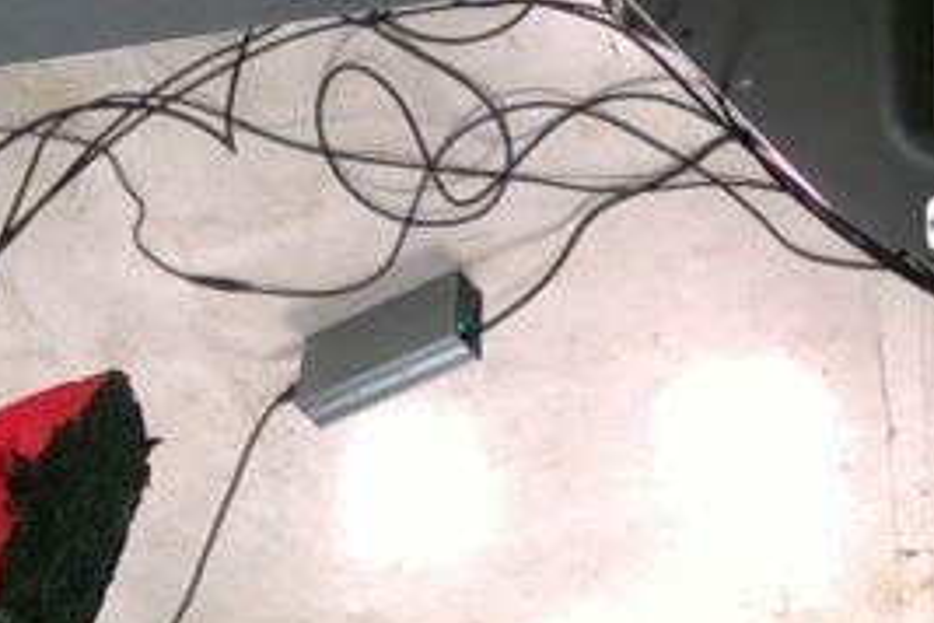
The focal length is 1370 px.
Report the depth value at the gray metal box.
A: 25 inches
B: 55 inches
B
